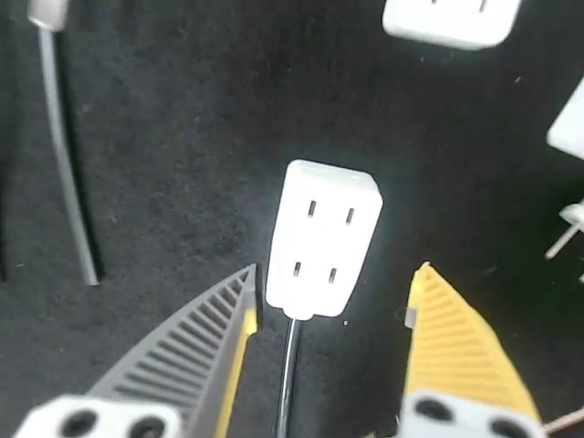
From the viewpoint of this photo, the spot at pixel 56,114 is 0.134 metres away.
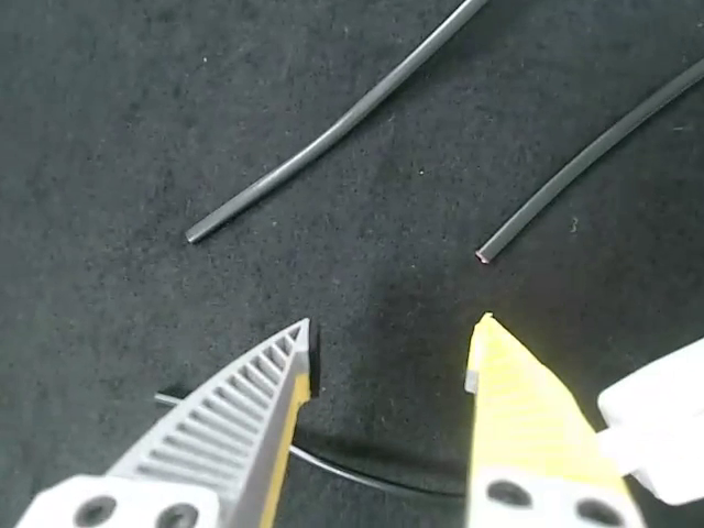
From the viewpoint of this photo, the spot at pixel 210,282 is 0.154 metres away.
